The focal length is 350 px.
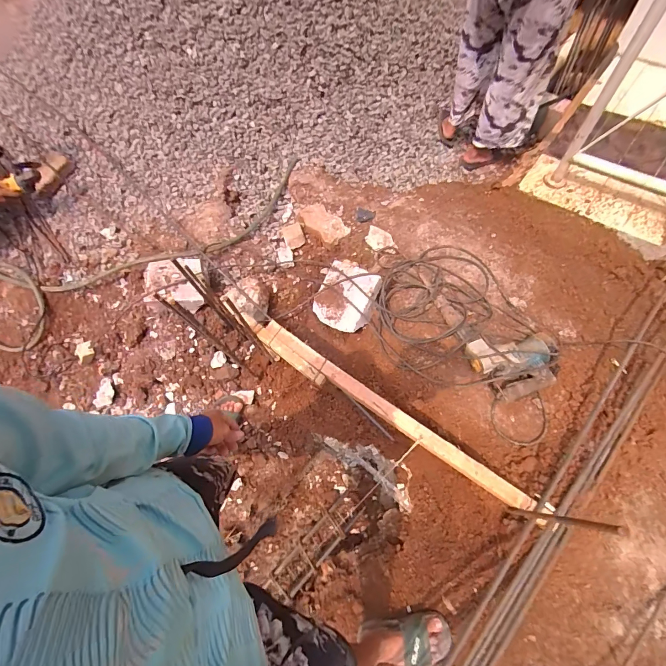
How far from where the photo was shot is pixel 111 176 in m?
1.41

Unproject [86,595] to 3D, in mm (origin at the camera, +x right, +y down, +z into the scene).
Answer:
(-153, 164, 218)

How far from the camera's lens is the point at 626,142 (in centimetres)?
147.5

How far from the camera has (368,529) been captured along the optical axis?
135.0 centimetres

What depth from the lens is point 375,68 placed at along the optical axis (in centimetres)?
161.4

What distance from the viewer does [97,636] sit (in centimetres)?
22.0

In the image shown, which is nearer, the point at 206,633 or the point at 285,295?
the point at 206,633

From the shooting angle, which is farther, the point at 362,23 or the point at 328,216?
the point at 362,23

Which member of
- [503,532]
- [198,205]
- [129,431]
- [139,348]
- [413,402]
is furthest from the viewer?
[198,205]

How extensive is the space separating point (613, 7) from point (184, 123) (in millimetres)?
2042

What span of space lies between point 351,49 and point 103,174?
119.2 cm

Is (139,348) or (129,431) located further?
(139,348)

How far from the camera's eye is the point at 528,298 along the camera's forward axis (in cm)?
119.0

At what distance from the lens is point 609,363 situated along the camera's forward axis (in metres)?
1.10

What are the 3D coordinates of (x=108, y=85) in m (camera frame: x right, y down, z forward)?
(-0.901, -0.993, 1.406)

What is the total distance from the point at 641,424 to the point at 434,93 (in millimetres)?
1683

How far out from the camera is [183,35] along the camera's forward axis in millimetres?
1376

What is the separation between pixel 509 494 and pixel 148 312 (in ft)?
3.96

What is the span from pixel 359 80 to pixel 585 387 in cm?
156.4

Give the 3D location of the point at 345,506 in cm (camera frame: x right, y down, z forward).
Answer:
(4.9, 69.7, 140.7)

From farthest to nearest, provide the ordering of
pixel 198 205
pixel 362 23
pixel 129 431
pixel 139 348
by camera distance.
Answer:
pixel 362 23 > pixel 198 205 > pixel 139 348 > pixel 129 431

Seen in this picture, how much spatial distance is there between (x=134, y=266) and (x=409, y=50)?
1.64 metres

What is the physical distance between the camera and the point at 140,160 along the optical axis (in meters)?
1.41
